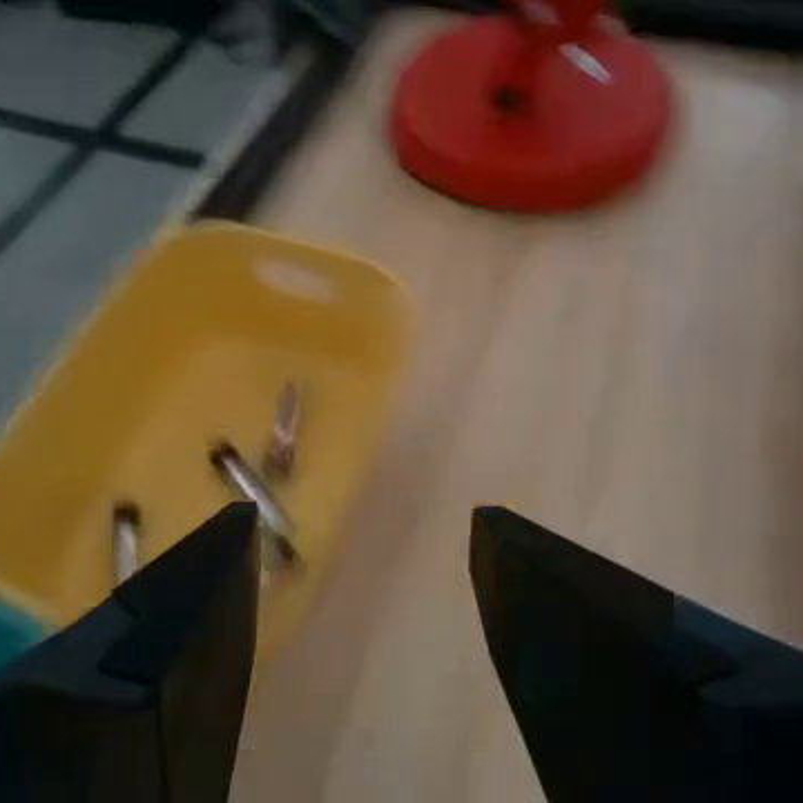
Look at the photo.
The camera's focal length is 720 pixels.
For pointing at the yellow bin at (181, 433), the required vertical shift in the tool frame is down.
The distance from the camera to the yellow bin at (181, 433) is 283 millimetres.
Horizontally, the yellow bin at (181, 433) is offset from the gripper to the left.
